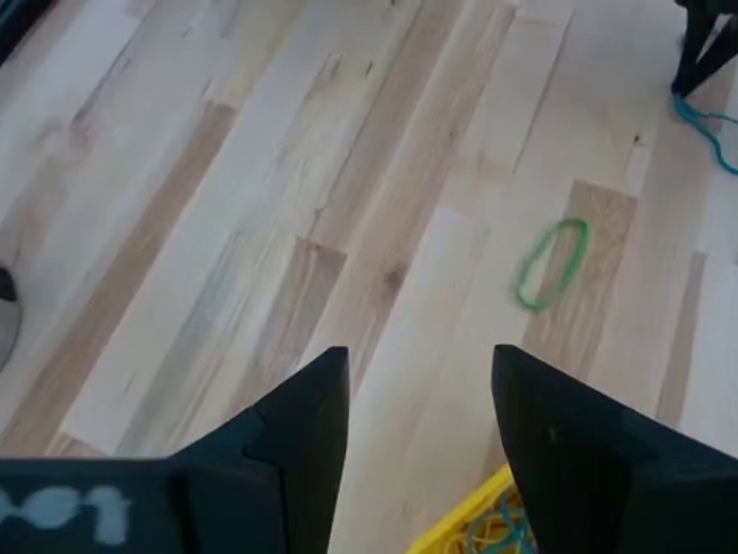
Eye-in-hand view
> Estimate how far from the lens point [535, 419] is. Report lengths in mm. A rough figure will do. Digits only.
83
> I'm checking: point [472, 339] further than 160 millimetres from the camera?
Yes
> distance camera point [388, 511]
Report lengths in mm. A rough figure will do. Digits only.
297
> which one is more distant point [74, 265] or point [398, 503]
point [74, 265]
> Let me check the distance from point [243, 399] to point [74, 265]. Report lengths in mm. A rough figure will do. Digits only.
167
